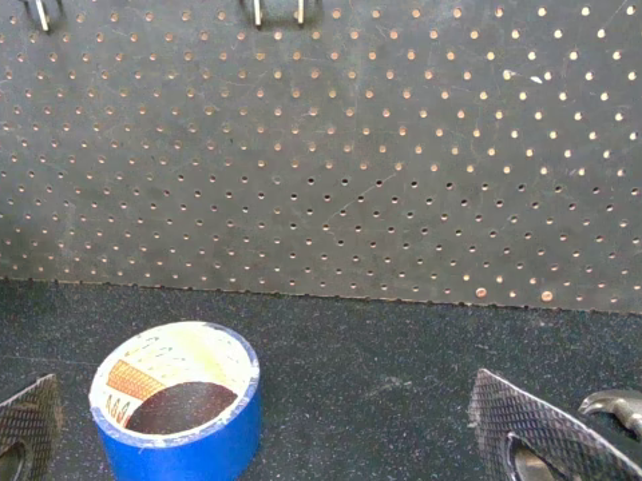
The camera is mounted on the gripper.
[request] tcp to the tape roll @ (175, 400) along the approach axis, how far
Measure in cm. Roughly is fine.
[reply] About 13 centimeters, forward only.
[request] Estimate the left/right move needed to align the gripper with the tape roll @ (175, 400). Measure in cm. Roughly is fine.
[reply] Roughly 6 centimeters left.
